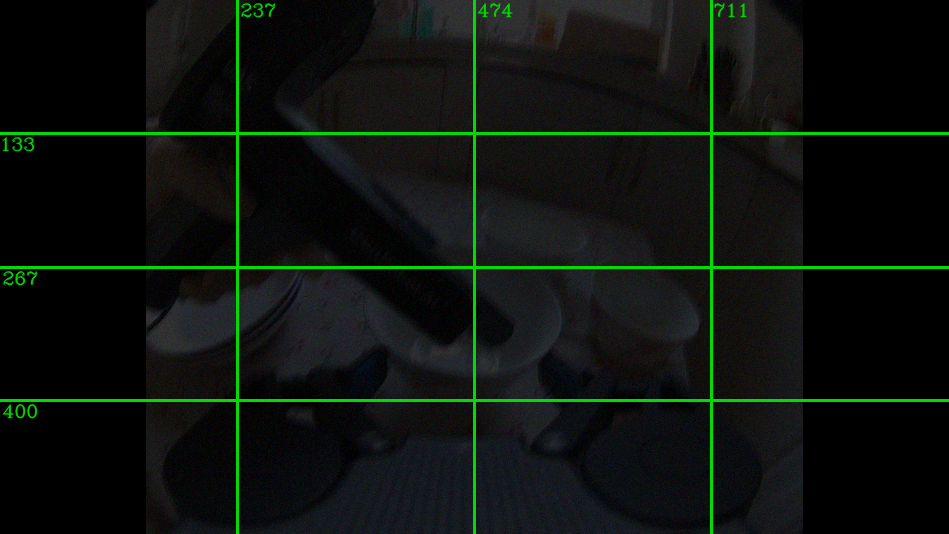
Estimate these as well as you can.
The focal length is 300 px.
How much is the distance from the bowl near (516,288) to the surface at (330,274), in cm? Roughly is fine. 21 centimetres
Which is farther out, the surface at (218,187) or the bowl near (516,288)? the bowl near (516,288)
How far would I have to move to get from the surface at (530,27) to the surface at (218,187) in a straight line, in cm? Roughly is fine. 77 centimetres
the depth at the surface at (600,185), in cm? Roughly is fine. 66 centimetres
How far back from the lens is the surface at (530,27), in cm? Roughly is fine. 53 centimetres
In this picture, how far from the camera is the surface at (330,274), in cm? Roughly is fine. 30 centimetres
